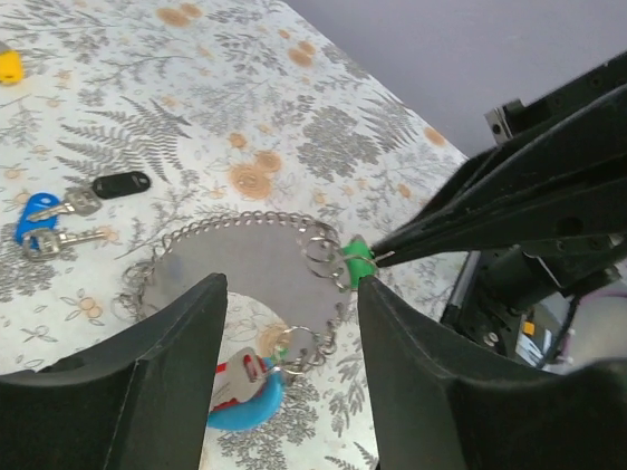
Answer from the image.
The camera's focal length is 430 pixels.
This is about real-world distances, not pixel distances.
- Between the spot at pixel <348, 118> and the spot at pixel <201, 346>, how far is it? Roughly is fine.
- 51cm.
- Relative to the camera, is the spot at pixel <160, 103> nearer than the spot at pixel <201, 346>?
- No.
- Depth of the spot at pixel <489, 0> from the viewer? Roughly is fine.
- 62cm.
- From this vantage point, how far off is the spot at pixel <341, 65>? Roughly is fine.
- 66cm.
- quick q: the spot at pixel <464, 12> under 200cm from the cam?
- Yes.
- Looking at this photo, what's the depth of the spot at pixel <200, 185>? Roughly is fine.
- 39cm.
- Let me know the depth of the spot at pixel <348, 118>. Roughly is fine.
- 58cm.
